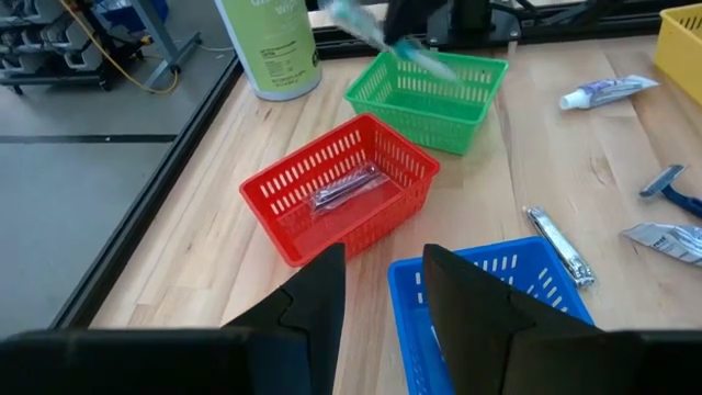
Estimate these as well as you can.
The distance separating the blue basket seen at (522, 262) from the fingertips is 7.3 in.
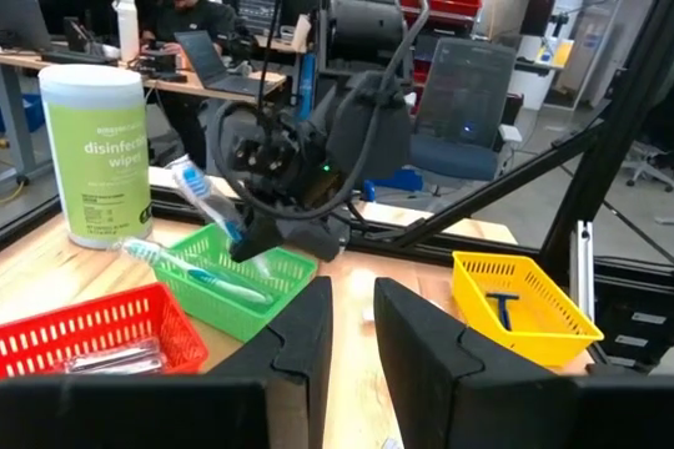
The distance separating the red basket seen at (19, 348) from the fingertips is 13.7 in.
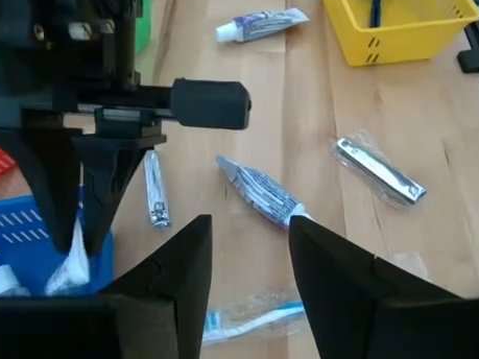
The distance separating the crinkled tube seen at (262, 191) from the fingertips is 6.2 in.
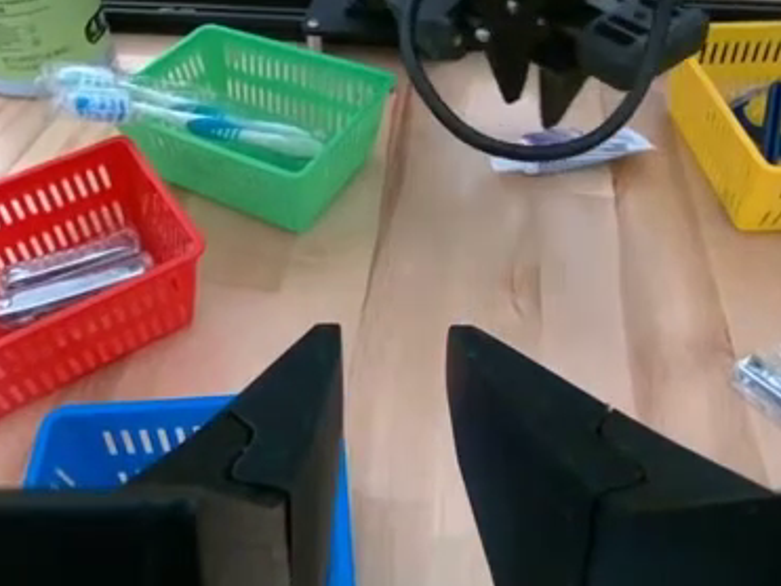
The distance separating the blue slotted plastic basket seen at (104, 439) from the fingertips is 7.5 in.
